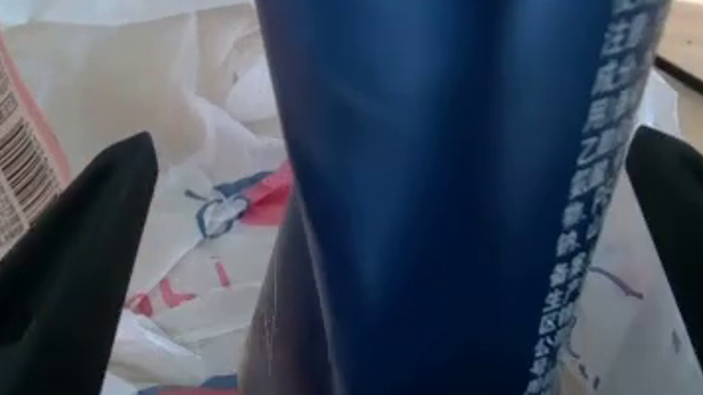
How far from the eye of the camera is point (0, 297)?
0.267ft

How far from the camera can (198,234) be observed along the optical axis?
0.205m

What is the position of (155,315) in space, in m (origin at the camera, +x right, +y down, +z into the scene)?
(-0.054, 0.032, 0.179)

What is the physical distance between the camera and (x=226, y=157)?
224 millimetres

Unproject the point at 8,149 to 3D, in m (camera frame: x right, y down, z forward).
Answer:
(-0.070, -0.010, 0.131)

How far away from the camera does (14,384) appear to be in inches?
2.77

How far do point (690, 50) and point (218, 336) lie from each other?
0.269m

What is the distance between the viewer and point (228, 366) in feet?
0.549

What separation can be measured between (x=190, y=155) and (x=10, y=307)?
0.142 meters

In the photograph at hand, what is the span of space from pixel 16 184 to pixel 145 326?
0.058 m

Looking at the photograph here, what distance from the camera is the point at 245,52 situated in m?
0.226

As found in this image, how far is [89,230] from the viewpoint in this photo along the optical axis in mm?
94

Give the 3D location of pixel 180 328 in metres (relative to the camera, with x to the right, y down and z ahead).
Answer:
(-0.046, 0.035, 0.176)

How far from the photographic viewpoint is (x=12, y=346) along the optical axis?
0.249 feet

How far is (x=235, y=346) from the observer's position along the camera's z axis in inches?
6.78

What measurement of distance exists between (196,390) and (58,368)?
0.085m

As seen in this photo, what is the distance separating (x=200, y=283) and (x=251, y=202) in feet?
0.122
